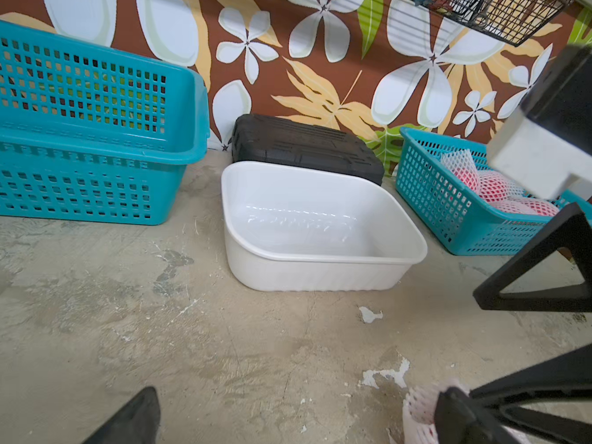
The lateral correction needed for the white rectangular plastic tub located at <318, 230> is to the right.
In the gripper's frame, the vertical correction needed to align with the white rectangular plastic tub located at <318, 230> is 9.6 centimetres down.
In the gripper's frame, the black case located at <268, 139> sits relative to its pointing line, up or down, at 1.0 centimetres up.
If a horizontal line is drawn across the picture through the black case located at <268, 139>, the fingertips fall below it.
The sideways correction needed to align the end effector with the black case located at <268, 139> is 4.6 centimetres left.
